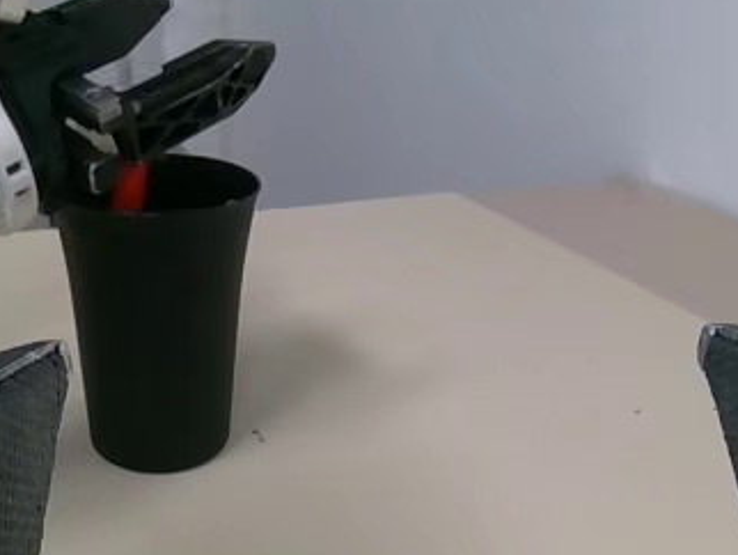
Guess how far the spot at 344,365 is from the lens. I need it in m. Tell me briefly.

The spot at 344,365 has a depth from the camera of 0.45 m.

What is the true 3D distance from the spot at 344,365 to the spot at 111,338 in m? Tell me briefly.

Taking depth into account, the spot at 344,365 and the spot at 111,338 are 0.15 m apart.

Guess how far the spot at 111,338 is from the lens. I need it in m. Tell me briefly.

From the viewpoint of this photo, the spot at 111,338 is 0.32 m away.

